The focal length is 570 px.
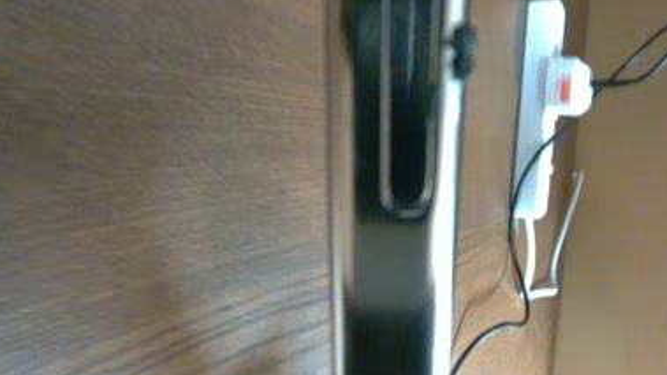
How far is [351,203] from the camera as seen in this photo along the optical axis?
0.052m

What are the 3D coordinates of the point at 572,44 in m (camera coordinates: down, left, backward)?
(-0.202, -0.339, -0.791)

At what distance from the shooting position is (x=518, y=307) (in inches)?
24.42

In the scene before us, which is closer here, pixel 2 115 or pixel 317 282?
pixel 2 115

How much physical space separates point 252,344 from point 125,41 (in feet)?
0.377

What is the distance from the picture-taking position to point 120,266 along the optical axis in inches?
6.56

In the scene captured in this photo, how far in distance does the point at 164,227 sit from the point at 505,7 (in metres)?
0.391

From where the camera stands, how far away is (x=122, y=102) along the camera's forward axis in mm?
165

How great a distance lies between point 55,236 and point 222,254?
0.061 meters

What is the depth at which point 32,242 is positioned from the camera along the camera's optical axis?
0.476 feet

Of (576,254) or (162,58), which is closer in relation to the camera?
(162,58)

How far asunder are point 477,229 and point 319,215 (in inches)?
9.53

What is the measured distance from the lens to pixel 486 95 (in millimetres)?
448

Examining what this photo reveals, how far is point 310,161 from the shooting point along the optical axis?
0.802 feet

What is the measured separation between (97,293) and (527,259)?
0.549m

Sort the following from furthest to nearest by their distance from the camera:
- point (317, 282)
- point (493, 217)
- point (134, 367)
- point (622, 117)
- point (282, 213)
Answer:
point (622, 117)
point (493, 217)
point (317, 282)
point (282, 213)
point (134, 367)

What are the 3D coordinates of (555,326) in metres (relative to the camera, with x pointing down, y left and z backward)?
(0.229, -0.366, -0.894)

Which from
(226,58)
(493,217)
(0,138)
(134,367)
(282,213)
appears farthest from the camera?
(493,217)

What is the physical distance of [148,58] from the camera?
0.565ft

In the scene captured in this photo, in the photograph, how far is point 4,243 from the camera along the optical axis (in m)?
0.140

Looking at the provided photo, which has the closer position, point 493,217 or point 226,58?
point 226,58

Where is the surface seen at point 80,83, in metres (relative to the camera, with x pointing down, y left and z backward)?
(-0.026, 0.064, -0.155)

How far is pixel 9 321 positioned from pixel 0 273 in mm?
12
